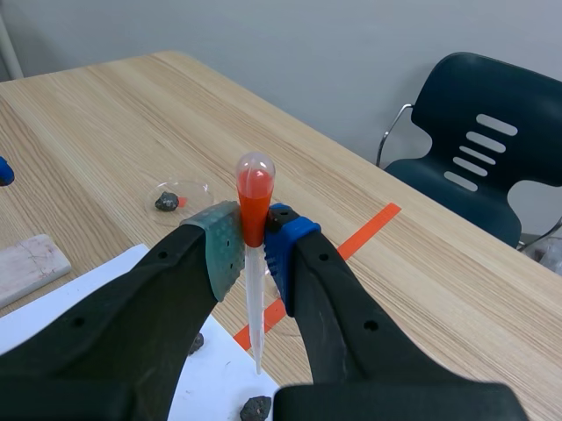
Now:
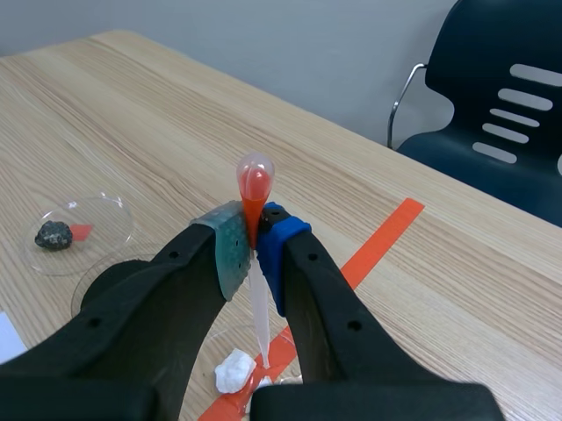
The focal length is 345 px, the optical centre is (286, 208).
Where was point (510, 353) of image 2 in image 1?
[442, 294]
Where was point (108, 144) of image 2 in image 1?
[186, 144]
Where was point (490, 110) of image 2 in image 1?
[459, 147]
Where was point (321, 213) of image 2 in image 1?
[335, 206]
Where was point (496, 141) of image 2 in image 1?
[462, 172]
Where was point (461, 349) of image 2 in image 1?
[414, 289]
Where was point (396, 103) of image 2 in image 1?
[386, 132]
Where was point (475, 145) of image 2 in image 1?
[446, 173]
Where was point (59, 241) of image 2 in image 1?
[171, 205]
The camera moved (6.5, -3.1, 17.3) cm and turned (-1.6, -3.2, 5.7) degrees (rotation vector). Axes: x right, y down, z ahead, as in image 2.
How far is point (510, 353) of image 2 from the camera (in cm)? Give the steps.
Match in image 1: (442, 294)
Lens distortion: small
Without the rotation = (442, 294) rotated by (1.6, 3.2, -5.7) degrees = (472, 269)
Shift in y = 269 − 353 = -84 px
Pixels from centre = 269 − 208 = 61 px
Depth = (focal length × move down − pixels from centre × move ahead) / shift = (345 × (-3.1) − 61 × 17.3) / (-84) = (-1069.5 − 1055.3) / (-84) = -2124.8 / (-84) = 25.3 cm
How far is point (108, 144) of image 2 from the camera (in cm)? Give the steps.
Match in image 1: (186, 144)
Lens distortion: small
Without the rotation = (186, 144) rotated by (1.6, 3.2, -5.7) degrees = (200, 144)
Shift in x = 200 − 108 = 92 px
Pixels from centre = 200 − 286 = -86 px
Depth = (focal length × move right − pixels from centre × move ahead) / shift = (345 × 6.5 − (-86) × 17.3) / 92 = (2242.5 − (-1487.8)) / 92 = 3730.3 / 92 = 40.5 cm
